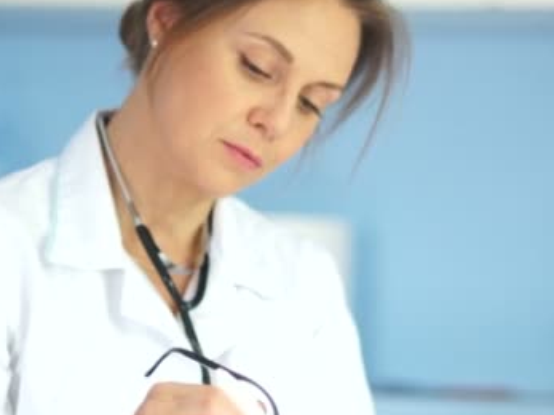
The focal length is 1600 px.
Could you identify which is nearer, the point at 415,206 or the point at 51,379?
the point at 51,379

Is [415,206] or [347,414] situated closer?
[347,414]

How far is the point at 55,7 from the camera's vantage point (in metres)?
2.77

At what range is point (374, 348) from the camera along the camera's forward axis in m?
2.90

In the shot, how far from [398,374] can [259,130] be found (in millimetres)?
1357

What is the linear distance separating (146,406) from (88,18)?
174 cm

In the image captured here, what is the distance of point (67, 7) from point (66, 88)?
0.88ft

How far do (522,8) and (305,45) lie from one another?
43.8 inches

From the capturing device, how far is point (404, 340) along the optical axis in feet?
9.52

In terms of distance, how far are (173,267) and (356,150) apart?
124 cm

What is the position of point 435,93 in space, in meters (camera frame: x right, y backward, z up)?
(0.29, -2.91, 0.21)

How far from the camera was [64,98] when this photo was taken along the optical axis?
2995 mm

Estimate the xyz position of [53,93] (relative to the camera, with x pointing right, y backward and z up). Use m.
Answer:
(-0.42, -3.00, 0.21)

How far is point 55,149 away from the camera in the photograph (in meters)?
3.00

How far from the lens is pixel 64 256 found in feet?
5.20

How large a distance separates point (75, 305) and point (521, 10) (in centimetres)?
130

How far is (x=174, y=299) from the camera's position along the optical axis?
1663mm

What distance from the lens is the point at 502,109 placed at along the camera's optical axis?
9.48 feet

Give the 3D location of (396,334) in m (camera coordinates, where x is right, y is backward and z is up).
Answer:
(0.22, -2.90, -0.23)

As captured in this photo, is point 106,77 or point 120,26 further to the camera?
point 106,77

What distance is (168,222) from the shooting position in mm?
1707
